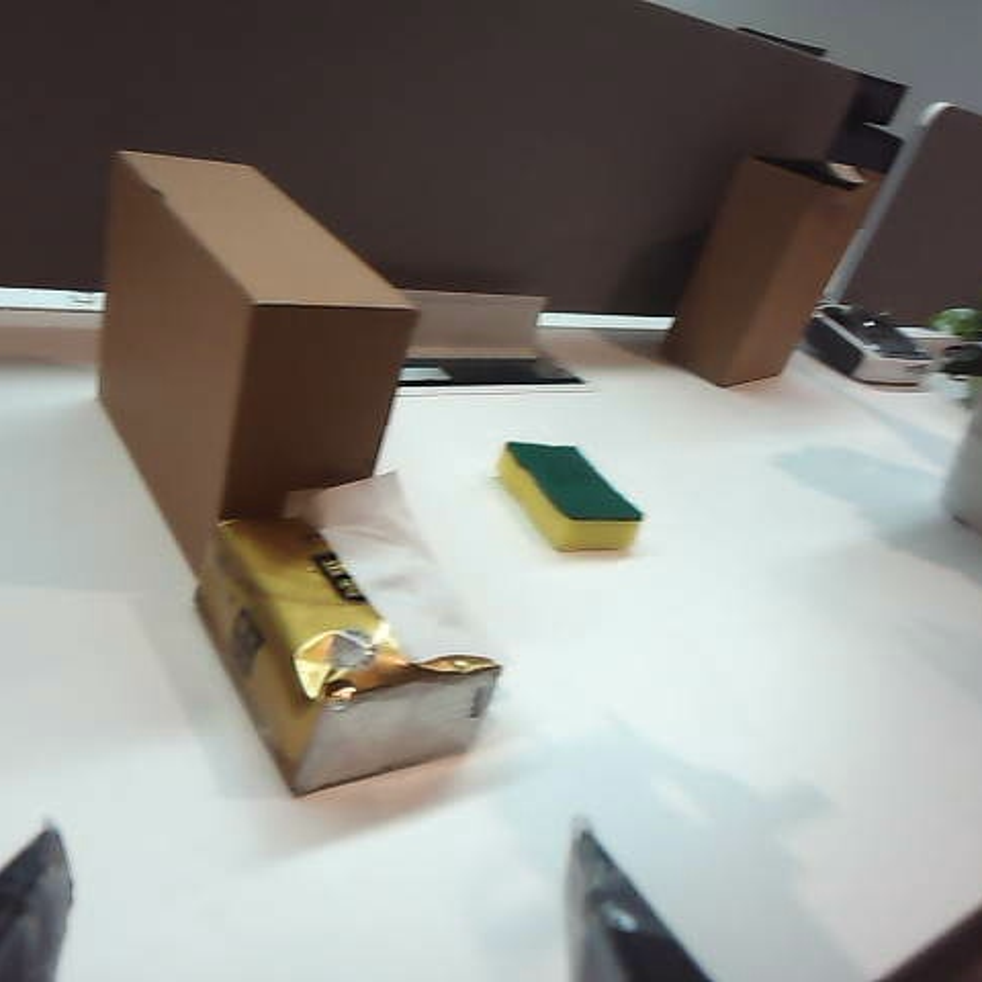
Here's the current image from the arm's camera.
Could you work out how far sideways the hand has to go to line up with the cardboard box at (254,342) (mm)? -> Left by 65 millimetres.
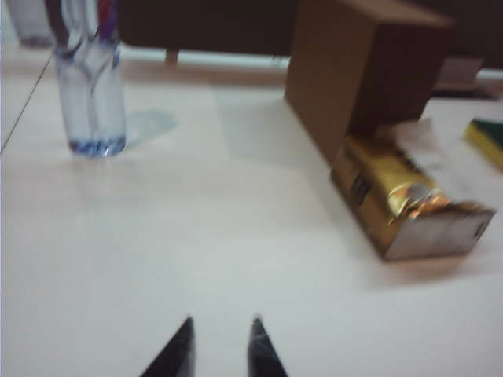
Could you work out how far sideways the hand has to go to line up with the cardboard box at (367,56) (mm)? -> Right by 115 millimetres.
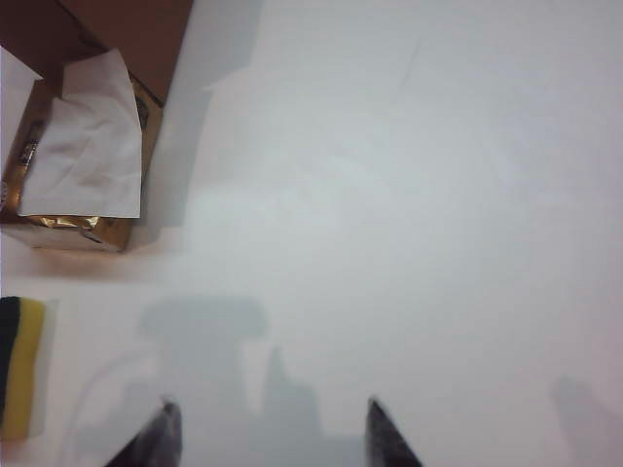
Could you work out how far sideways the hand has to go to line up with the sponge at (20,313) (mm)? -> Left by 223 millimetres.
